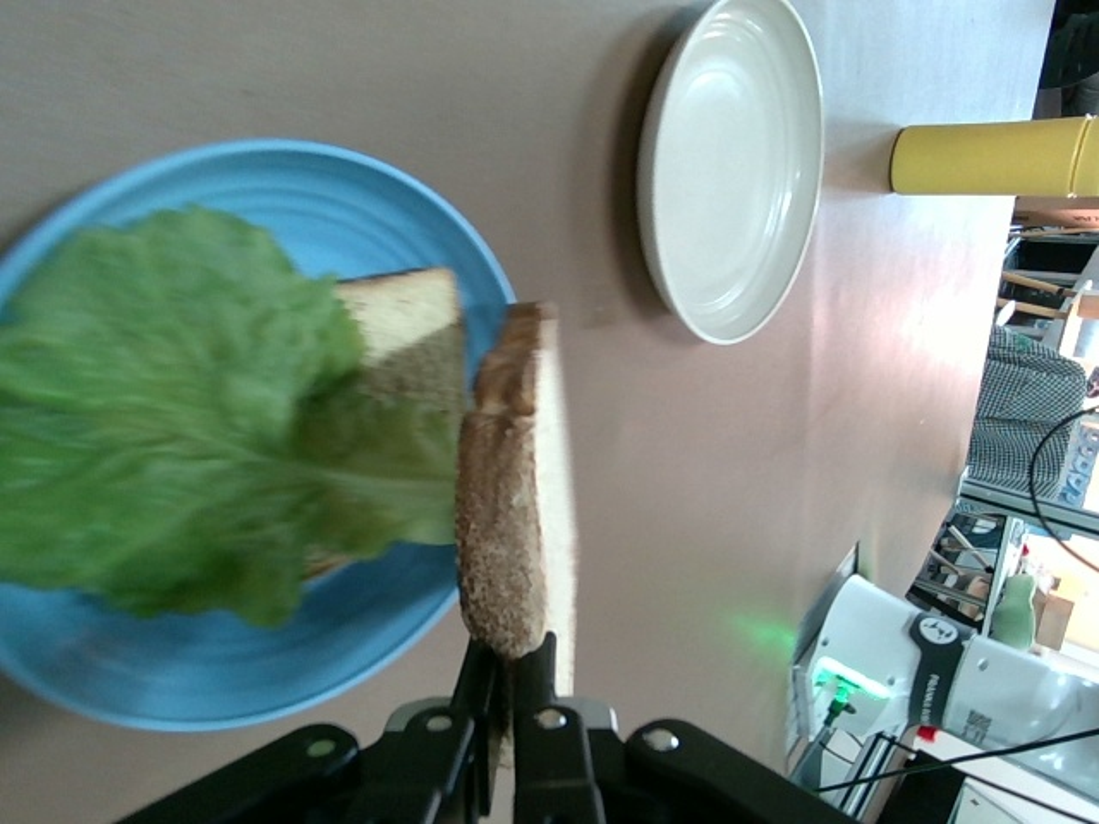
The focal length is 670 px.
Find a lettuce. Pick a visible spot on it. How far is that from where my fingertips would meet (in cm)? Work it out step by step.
Where the fingertips would meet: at (513, 670), depth ≈ 16.4 cm
Lettuce: at (174, 412), depth ≈ 19.1 cm
Ahead = object depth - fingertip depth = 19.1 - 16.4 = 2.7 cm
Right of the fingertips ≈ -10.0 cm
Down from the fingertips ≈ -6.4 cm
Distance = √(ahead² + right² + down²) = √(2.7² + (-10.0)² + (-6.4)²) = 12.2 cm
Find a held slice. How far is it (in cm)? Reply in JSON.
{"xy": [516, 498], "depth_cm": 13.8}
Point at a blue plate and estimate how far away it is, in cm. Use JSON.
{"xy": [258, 170], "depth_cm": 20.9}
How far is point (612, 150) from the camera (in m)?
0.350
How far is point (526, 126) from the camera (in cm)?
30.3
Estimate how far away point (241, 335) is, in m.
0.197
